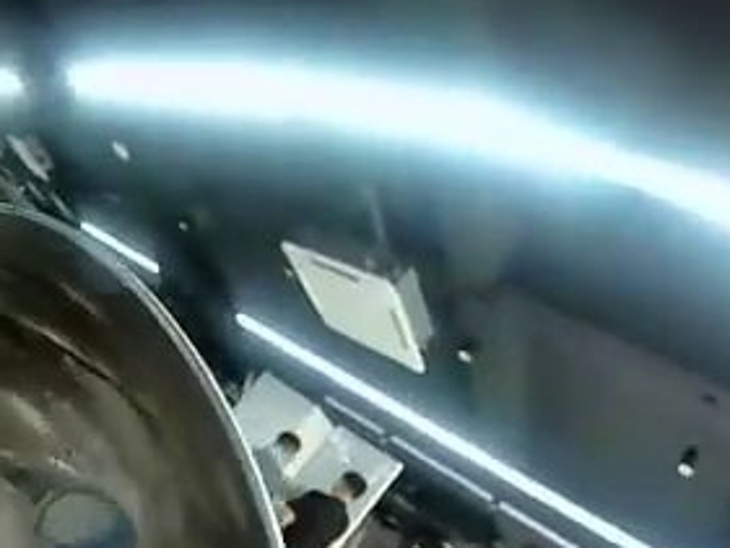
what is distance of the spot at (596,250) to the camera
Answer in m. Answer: 2.489 meters
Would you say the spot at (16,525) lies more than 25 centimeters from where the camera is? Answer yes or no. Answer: no
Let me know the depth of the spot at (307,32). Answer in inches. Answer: 103.8 inches
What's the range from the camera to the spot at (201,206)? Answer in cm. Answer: 446.5 centimeters
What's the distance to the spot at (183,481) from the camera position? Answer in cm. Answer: 12.0 centimeters
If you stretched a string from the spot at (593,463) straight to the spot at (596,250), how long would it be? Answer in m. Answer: 1.889 meters
